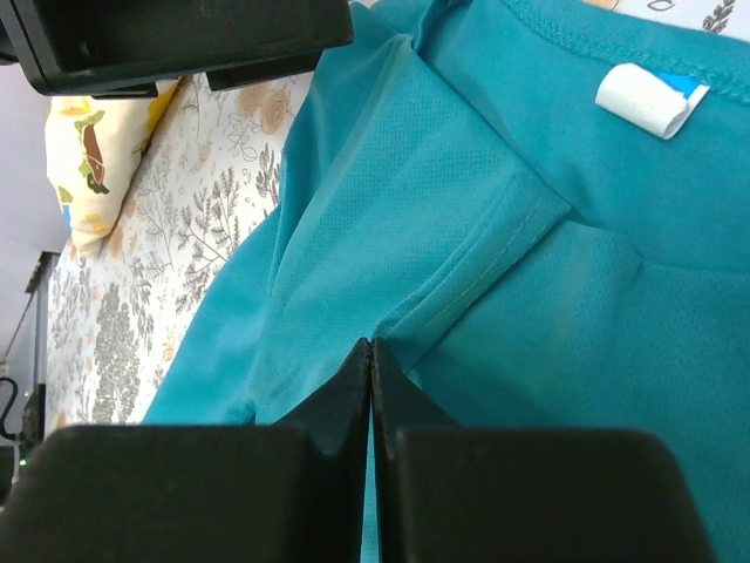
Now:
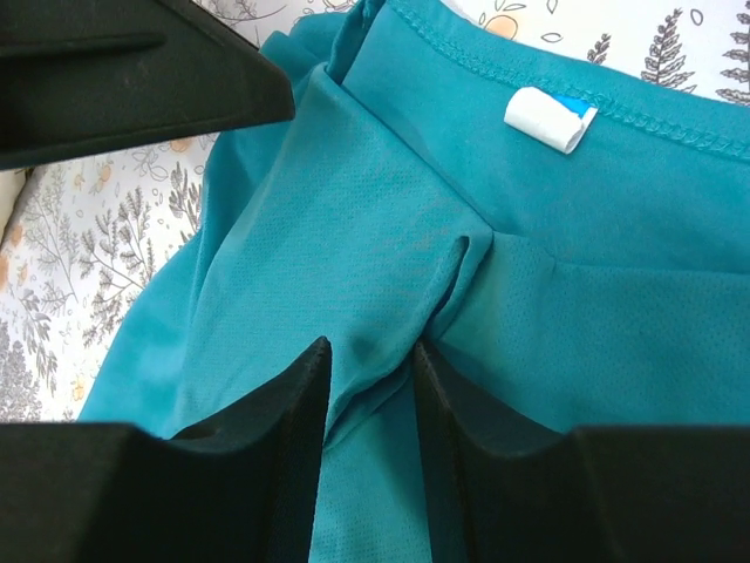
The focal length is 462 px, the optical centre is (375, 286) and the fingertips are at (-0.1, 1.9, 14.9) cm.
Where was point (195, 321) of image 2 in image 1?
[273, 293]
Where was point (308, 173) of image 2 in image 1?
[387, 151]
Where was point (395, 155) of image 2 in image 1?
[476, 135]
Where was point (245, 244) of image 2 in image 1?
[321, 220]
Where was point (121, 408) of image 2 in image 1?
[199, 372]
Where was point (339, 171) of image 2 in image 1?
[417, 150]
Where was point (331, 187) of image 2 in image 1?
[408, 166]
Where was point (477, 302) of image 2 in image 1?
[548, 299]
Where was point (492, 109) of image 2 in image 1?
[583, 89]
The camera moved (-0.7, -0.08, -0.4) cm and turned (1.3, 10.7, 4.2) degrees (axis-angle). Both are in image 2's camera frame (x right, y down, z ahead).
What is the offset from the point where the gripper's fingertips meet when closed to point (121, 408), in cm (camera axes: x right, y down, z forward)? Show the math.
In image 1: (199, 372)
Lens distortion: small, but the shift is too small to rely on once the turn is undone
Depth by eye ≈ 22.5 cm
Right of the camera = (x − centre x) × depth / focal length = (121 − 375) × 22.5 / 462 = -12.4 cm
Down from the camera = (y − centre y) × depth / focal length = (408 − 286) × 22.5 / 462 = 5.9 cm
From the fingertips = (right, down, depth) − fingertips = (-12.4, 5.9, 22.5) − (-0.1, 1.9, 14.9) = (-12.3, 4.0, 7.6) cm
Between the fingers? no
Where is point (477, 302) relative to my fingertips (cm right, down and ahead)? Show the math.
In image 1: (548, 299)
Lens distortion: small
Corrected for the turn = (548, 299) rotated by (-1.3, -10.7, -4.2) degrees = (456, 300)
Disparity in x = 456 − 477 = -21 px
Pixels from centre = 456 − 375 = 81 px
Depth = (focal length × move right − pixels from centre × move ahead) / disparity = (462 × (-0.7) − 81 × (-0.4)) / (-21) = (-323.4 − (-32.4)) / (-21) = -291 / (-21) = 13.9 cm
Right of the camera = (x − centre x) × depth / focal length = (477 − 375) × 13.9 / 462 = 3.1 cm
Down from the camera = (y − centre y) × depth / focal length = (302 − 286) × 13.9 / 462 = 0.5 cm
From the fingertips = (right, down, depth) − fingertips = (3.1, 0.5, 13.9) − (-0.1, 1.9, 14.9) = (3.2, -1.4, -1.0) cm
Between the fingers? maybe
